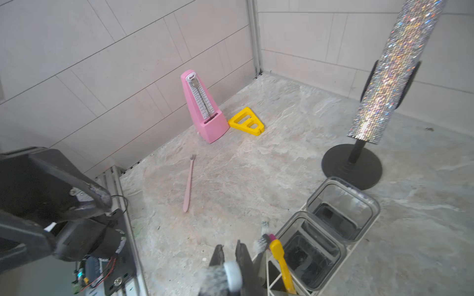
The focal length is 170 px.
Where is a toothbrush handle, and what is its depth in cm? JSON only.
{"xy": [190, 176], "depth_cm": 51.3}
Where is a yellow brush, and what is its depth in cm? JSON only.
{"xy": [275, 245], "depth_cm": 17.3}
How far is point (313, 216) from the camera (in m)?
0.256
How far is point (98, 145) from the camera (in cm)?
59.0
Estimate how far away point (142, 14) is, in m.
0.485
